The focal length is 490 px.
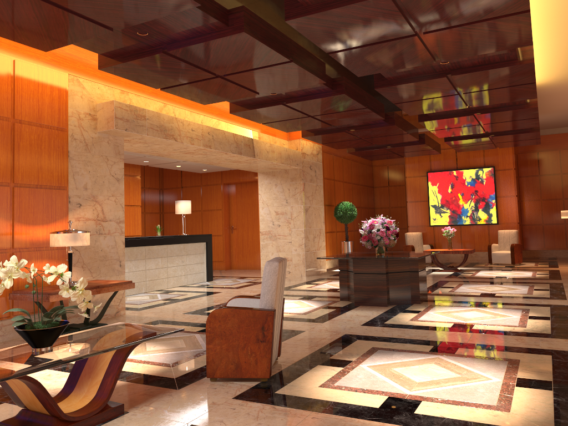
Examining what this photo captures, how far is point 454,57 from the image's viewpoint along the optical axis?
6134mm

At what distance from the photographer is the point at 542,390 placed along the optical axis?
11.6 ft

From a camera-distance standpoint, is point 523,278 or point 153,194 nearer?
point 523,278

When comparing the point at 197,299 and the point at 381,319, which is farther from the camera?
the point at 197,299

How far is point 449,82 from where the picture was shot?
284 inches

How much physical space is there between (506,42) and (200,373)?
192 inches

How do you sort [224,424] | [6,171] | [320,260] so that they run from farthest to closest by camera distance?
[320,260] > [6,171] > [224,424]

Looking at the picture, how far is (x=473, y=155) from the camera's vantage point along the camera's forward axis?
15.0 meters

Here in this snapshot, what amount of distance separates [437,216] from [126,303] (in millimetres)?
10180

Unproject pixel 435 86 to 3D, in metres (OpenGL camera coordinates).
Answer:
(2.28, 1.61, -7.39)

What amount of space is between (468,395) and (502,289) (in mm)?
5990

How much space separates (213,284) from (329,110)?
4956 mm

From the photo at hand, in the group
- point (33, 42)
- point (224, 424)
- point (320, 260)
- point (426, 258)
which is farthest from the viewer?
point (426, 258)

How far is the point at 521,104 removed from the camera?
9103mm

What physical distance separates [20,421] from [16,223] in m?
3.50

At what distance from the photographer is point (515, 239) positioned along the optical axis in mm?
13815

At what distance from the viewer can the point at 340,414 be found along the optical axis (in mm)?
3207

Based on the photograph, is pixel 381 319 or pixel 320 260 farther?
pixel 320 260

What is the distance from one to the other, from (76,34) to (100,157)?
2.56m

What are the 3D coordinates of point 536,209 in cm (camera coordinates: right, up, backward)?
(827, -53, -1609)

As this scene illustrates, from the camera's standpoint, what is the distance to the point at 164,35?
5380 millimetres

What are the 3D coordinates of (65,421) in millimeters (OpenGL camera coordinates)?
(-1344, -1403, -3019)

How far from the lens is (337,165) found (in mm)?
15563
